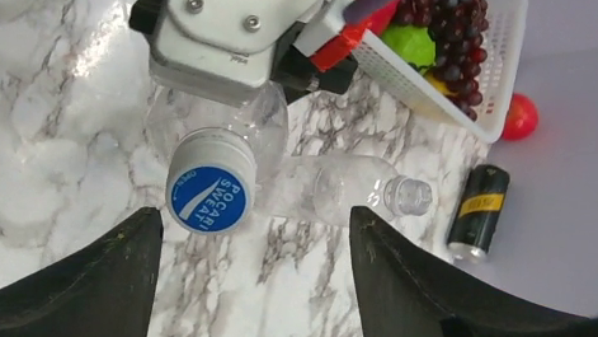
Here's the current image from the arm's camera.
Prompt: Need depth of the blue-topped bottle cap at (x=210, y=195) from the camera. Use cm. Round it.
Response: Somewhere near 17 centimetres.

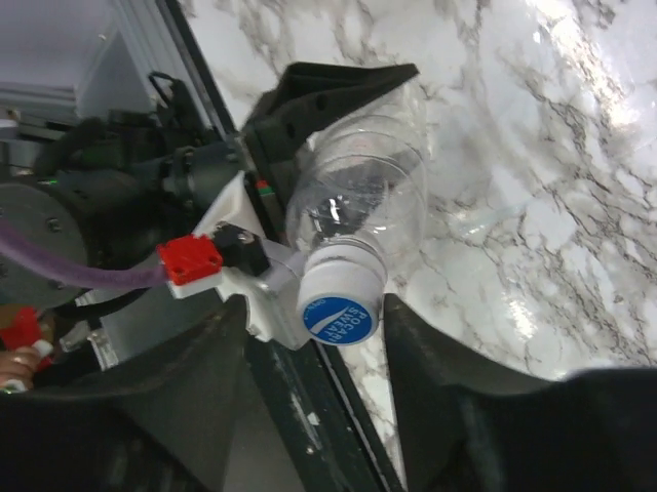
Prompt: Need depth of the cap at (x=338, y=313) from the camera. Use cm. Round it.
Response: Somewhere near 13 centimetres.

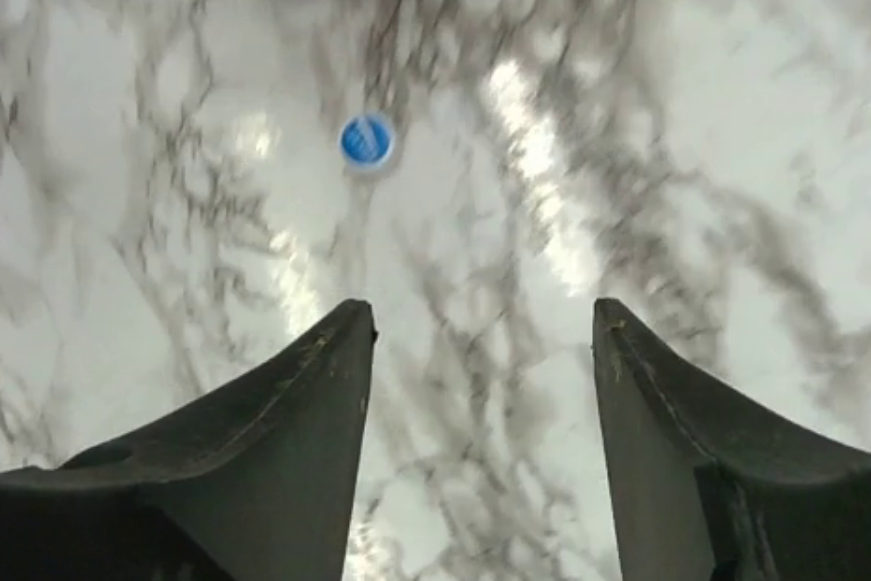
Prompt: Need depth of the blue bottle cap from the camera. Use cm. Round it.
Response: Somewhere near 36 centimetres.

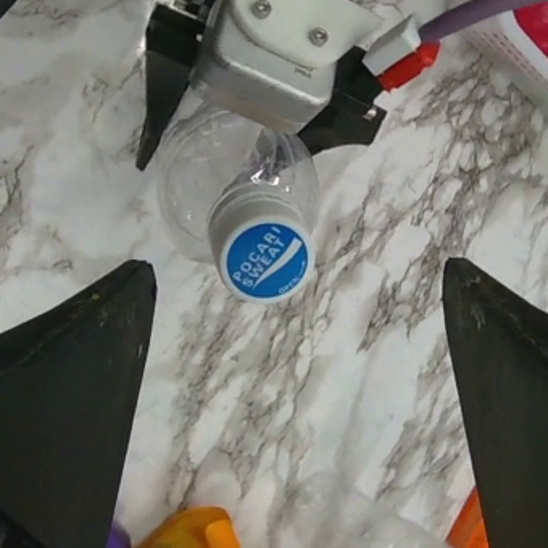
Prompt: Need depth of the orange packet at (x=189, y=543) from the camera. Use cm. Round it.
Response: Somewhere near 44 centimetres.

